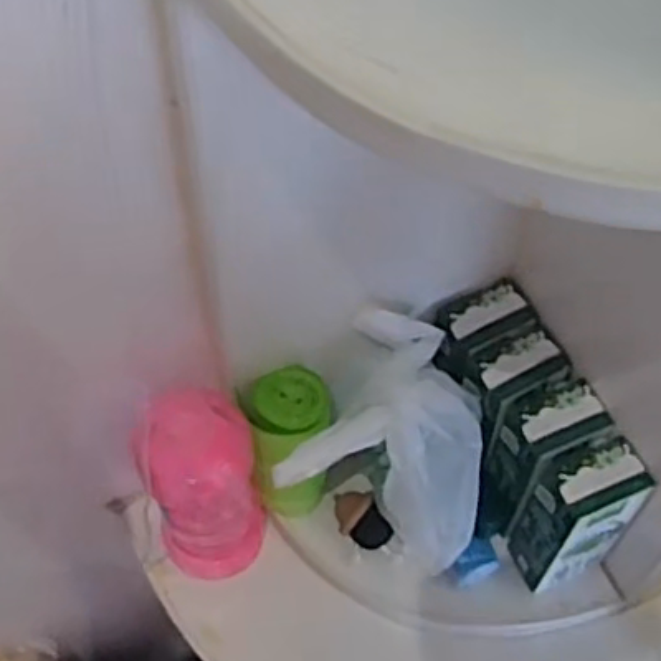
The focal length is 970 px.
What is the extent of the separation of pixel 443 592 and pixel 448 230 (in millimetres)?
253

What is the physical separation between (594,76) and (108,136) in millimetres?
216

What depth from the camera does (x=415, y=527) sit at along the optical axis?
0.616 meters

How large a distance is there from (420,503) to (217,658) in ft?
0.607

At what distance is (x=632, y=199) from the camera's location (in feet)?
0.927

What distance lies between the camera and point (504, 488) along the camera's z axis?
0.647 m

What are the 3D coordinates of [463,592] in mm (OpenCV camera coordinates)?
(91, 179, 658)

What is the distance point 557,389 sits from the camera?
0.604 m

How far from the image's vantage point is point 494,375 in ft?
1.996

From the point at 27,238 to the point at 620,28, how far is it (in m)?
0.285

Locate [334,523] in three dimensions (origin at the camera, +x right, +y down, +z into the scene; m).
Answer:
(0.003, 0.135, 0.676)

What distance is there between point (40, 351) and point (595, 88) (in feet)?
1.129

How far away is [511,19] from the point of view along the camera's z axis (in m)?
0.351

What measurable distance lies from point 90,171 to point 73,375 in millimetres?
166

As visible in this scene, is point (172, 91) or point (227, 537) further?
point (227, 537)

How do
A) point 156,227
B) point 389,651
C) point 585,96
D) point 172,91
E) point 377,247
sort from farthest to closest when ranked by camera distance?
point 389,651 > point 377,247 > point 156,227 > point 172,91 > point 585,96

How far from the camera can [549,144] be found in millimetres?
295

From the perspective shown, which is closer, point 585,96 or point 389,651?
point 585,96

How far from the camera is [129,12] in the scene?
0.385 metres

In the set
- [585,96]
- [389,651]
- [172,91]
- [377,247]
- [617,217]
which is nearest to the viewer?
[617,217]

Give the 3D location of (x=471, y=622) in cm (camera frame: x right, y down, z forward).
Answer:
(9.7, 20.0, 65.8)

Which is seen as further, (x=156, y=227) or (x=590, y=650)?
(x=590, y=650)

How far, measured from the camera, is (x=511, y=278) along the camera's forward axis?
64.3 centimetres
